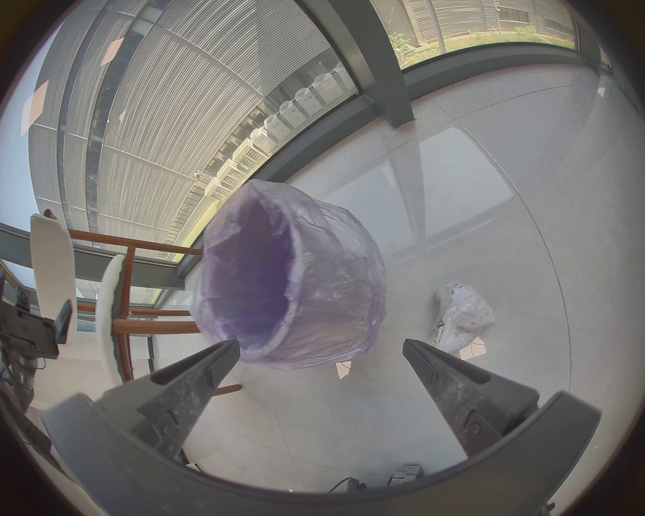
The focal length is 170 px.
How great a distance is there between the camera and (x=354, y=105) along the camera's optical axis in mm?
381

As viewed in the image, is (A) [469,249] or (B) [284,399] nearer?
(A) [469,249]

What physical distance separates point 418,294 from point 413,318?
46 millimetres

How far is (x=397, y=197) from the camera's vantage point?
1.127 ft

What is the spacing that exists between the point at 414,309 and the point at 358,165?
358mm

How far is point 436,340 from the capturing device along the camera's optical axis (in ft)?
0.75

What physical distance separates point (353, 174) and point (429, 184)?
185 mm

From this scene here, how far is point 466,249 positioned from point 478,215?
69mm

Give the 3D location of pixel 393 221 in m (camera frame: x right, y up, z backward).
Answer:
(0.151, 0.079, -0.343)

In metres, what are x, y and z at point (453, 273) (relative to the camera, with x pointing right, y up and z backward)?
(0.238, -0.025, -0.267)

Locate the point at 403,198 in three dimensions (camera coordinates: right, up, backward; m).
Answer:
(0.174, 0.129, -0.336)

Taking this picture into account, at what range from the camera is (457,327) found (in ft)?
0.72

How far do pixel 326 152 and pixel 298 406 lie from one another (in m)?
0.73

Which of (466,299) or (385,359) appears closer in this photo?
(466,299)

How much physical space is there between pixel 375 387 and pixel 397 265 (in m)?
0.26

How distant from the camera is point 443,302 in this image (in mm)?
241

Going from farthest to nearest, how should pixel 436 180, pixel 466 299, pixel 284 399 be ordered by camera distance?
pixel 284 399 → pixel 436 180 → pixel 466 299

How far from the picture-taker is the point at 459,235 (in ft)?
0.88

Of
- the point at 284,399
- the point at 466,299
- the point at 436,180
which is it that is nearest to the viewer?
the point at 466,299

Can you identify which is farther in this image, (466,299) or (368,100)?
(368,100)

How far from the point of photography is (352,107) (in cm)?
38.4

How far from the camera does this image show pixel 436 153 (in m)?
0.30

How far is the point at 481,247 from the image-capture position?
0.24 meters
